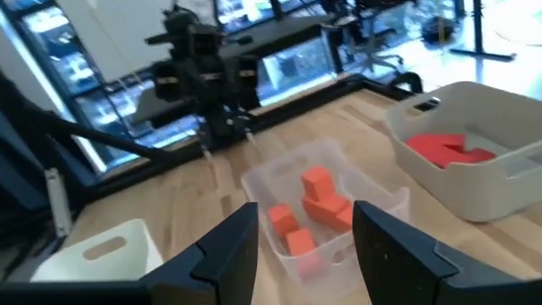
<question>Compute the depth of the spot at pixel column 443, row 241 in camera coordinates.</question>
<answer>33.7 cm</answer>
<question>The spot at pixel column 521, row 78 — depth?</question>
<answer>246.2 cm</answer>
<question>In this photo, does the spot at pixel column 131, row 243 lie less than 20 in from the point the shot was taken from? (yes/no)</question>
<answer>yes</answer>
